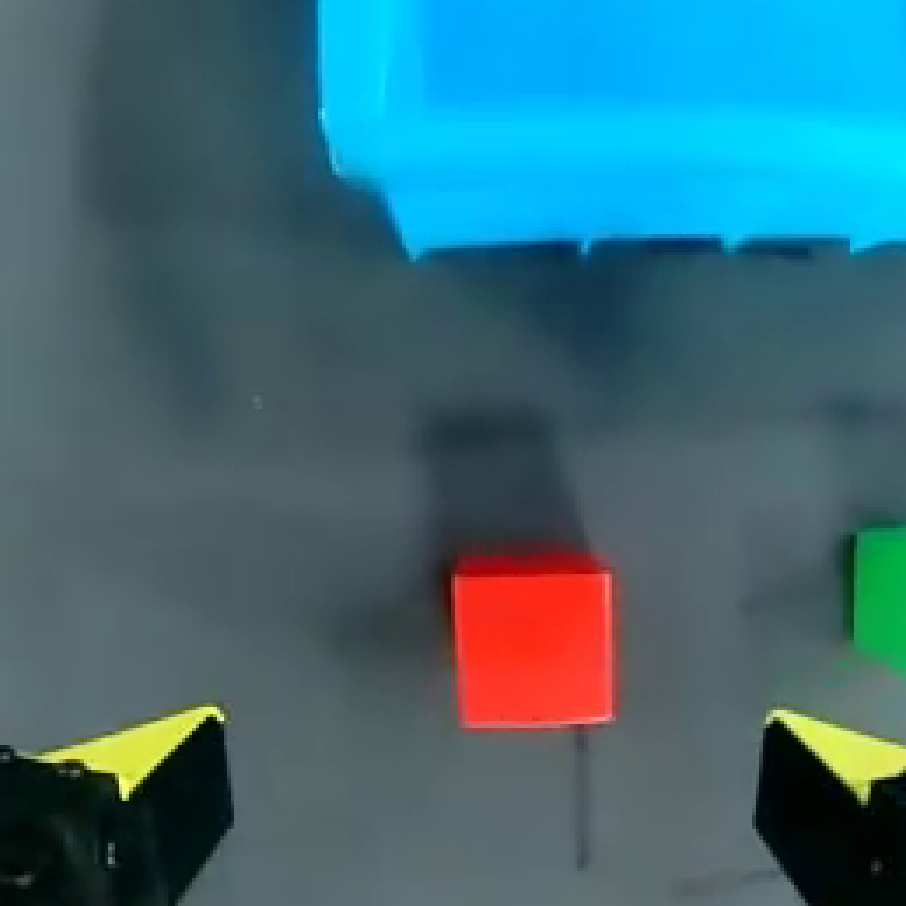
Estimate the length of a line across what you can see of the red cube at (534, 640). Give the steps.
Actual size ≈ 2.9 cm
Edge pixels: (456, 640), (610, 640)
Apparent size = 610 − 456 = 154 px
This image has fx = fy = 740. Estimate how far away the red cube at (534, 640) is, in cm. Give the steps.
Depth = focal length × actual size / apparent size = 740 × 2.9 / 154 = 13.9 cm
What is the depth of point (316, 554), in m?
0.159
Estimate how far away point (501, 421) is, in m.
0.159
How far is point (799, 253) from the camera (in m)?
0.160
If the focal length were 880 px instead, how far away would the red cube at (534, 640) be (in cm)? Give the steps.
Depth = focal length × actual size / apparent size = 880 × 2.9 / 154 = 16.6 cm
